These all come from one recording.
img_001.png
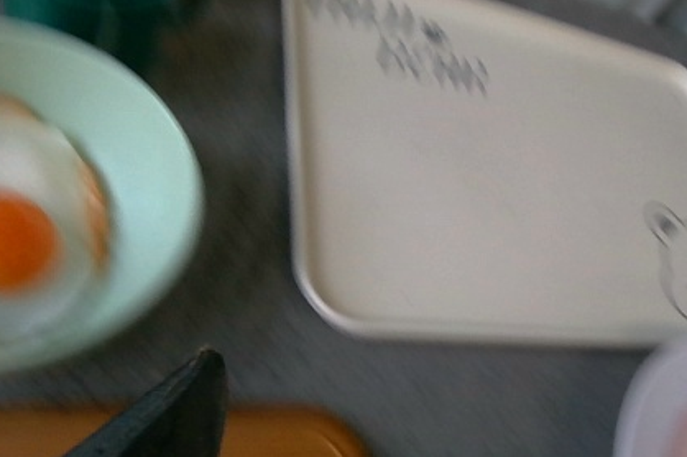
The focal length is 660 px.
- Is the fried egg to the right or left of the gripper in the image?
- left
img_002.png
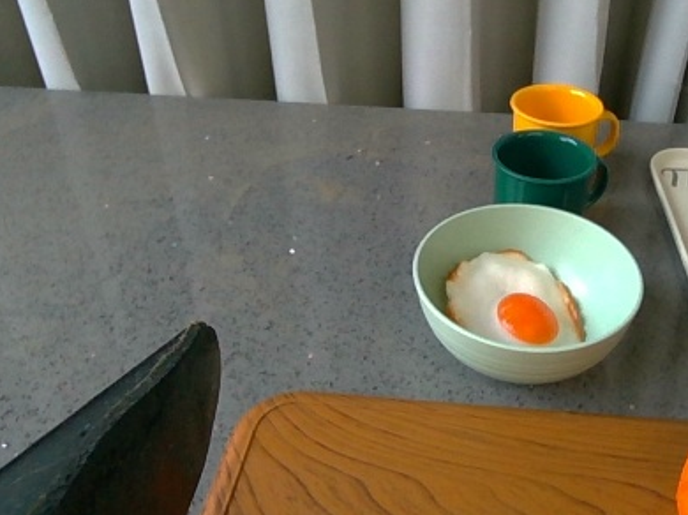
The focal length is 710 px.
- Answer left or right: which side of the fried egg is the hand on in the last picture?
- left
